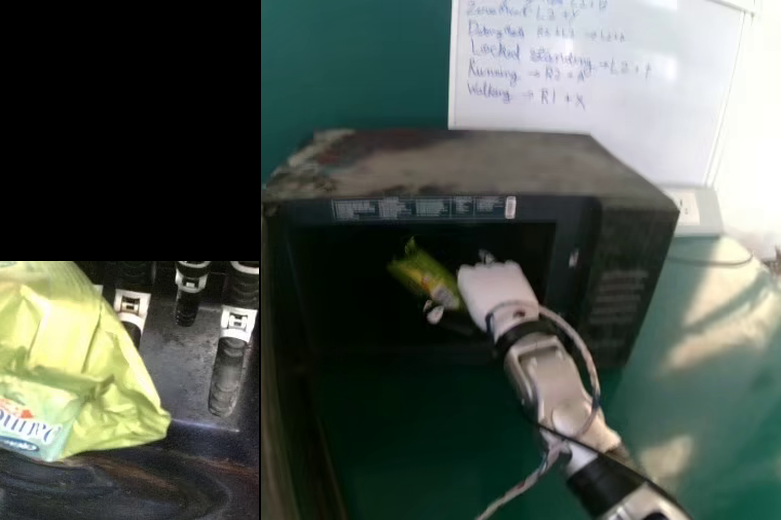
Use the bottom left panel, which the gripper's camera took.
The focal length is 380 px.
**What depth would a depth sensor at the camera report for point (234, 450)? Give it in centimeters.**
35.3

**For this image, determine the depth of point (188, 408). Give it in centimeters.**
37.9

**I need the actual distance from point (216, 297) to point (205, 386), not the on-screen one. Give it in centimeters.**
9.2

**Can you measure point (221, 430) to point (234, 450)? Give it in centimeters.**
2.5

